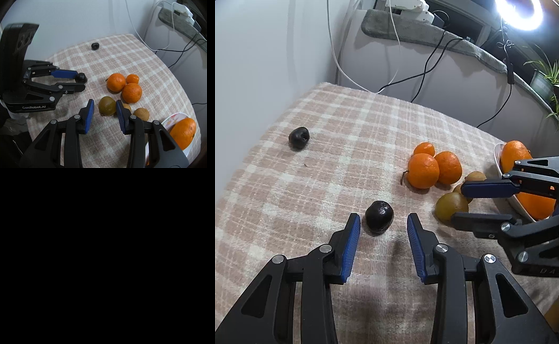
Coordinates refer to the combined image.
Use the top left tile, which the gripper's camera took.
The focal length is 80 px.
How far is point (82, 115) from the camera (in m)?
0.082
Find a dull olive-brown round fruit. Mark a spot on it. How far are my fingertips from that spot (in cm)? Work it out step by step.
Where the fingertips would meet: pixel (104, 103), depth ≈ 12.9 cm
Dull olive-brown round fruit: pixel (107, 107), depth ≈ 12.1 cm
Forward = object depth - fingertip depth = 12.1 - 12.9 = -0.8 cm
Right of the fingertips ≈ 0.4 cm
Down from the fingertips ≈ 0.4 cm
Straight-line distance = sqrt(forward^2 + right^2 + down^2) = sqrt((-0.8)^2 + 0.4^2 + 0.4^2) = 1.0 cm
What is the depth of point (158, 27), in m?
0.262
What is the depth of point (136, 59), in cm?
21.5
